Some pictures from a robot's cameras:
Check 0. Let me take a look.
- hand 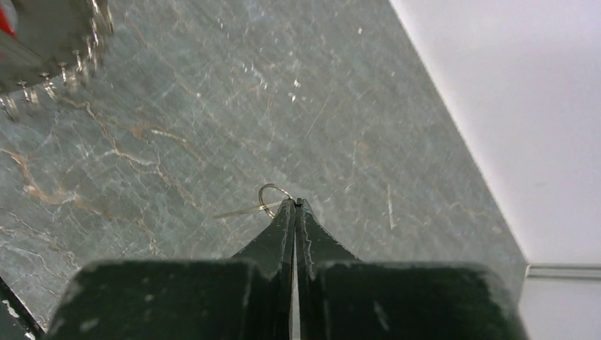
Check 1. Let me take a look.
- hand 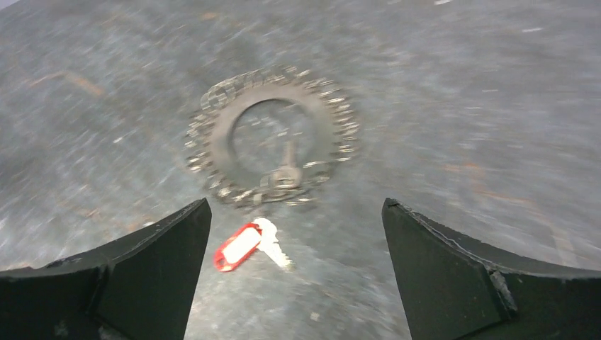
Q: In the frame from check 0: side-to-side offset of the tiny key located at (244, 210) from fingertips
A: Left: 5.7cm.
